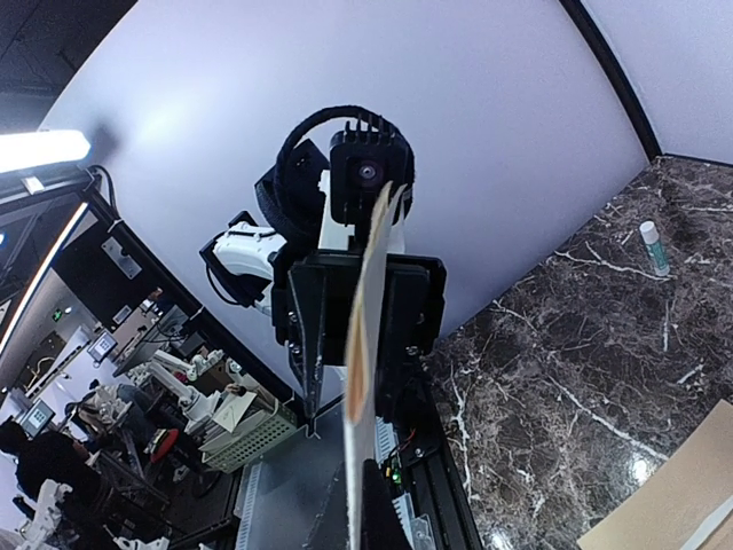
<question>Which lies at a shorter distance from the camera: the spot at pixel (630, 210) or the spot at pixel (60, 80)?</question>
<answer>Pretty sure it's the spot at pixel (630, 210).</answer>
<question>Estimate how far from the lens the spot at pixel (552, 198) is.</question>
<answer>I'd say 28.5 inches.</answer>
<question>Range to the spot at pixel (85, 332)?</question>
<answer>It's about 137.4 inches away.</answer>
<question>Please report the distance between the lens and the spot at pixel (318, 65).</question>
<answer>Its depth is about 24.9 inches.</answer>
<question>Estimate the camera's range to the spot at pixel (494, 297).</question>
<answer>About 30.9 inches.</answer>
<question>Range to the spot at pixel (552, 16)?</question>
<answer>24.0 inches or so.</answer>
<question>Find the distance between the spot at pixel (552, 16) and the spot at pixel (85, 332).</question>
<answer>Somewhere around 178.0 inches.</answer>
